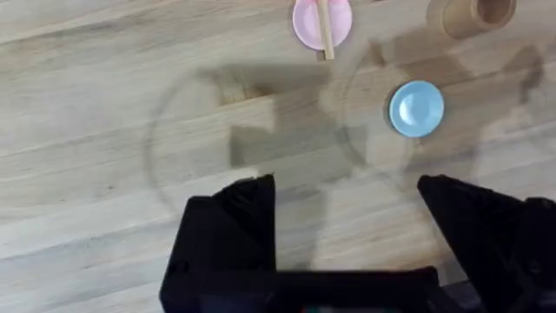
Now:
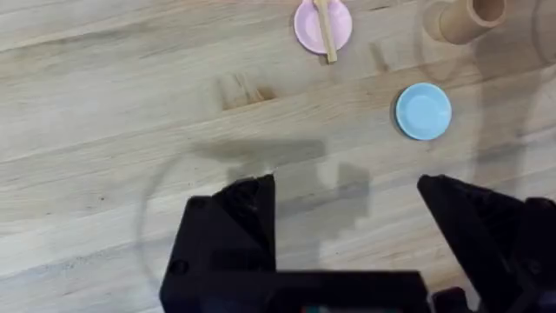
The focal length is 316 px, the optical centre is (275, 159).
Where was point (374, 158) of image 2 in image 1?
[365, 153]
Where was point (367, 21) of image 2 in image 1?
[368, 13]
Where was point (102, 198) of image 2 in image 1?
[110, 187]
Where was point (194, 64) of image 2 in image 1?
[191, 59]
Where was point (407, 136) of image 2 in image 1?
[398, 132]
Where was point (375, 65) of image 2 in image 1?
[373, 61]
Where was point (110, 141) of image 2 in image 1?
[114, 134]
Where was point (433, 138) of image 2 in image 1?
[423, 135]
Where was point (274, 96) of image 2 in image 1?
[270, 91]
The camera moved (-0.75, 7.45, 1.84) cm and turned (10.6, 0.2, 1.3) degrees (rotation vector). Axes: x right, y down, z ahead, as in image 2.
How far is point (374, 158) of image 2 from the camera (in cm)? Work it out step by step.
Same point in image 1: (365, 153)
Lens distortion: small
Without the rotation = (365, 153) rotated by (-10.6, -0.2, -1.3) degrees = (365, 210)
Parallax in y = 210 - 158 = 52 px
Pixels from centre = 210 - 159 = 51 px
Depth = (focal length * move down - pixels from centre * move ahead) / parallax = (316 * 7.45 - 51 * 1.84) / 52 = (2354.2 - 93.84) / 52 = 2260.36 / 52 = 43.5 cm
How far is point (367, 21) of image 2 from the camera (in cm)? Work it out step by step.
Same point in image 1: (368, 13)
Lens distortion: small
Without the rotation = (368, 13) rotated by (-10.6, -0.2, -1.3) degrees = (358, 77)
Parallax in y = 77 - 21 = 56 px
Pixels from centre = 77 - 159 = -82 px
Depth = (focal length * move down - pixels from centre * move ahead) / parallax = (316 * 7.45 - (-82) * 1.84) / 56 = (2354.2 - (-150.88)) / 56 = 2505.08 / 56 = 44.7 cm
